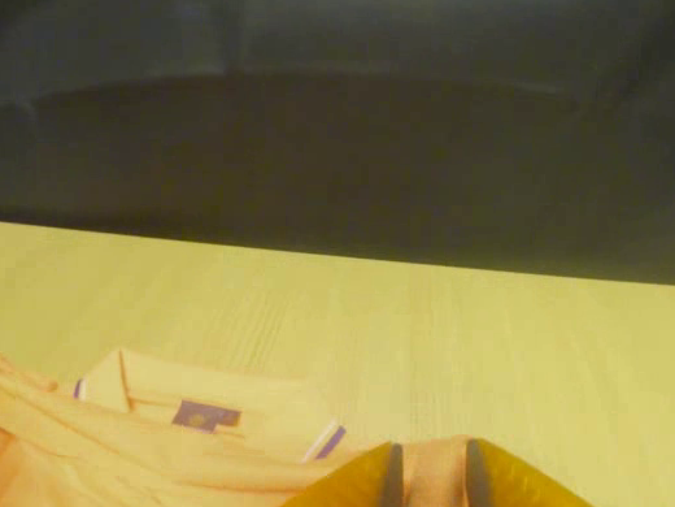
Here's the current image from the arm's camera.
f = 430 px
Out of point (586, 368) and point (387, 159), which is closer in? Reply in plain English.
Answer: Point (586, 368).
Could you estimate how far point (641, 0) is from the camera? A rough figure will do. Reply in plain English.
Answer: Point (641, 0) sits about 22 centimetres away.
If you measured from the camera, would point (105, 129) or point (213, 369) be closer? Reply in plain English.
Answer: Point (213, 369).
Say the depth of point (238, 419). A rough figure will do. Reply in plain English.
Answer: Maybe 22 centimetres.
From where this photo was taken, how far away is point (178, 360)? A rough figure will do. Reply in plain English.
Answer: 26 centimetres or so.
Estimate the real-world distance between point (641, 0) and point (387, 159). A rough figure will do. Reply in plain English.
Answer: My estimate is 29 centimetres.
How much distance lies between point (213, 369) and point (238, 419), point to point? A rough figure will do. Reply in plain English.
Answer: I get 4 centimetres.
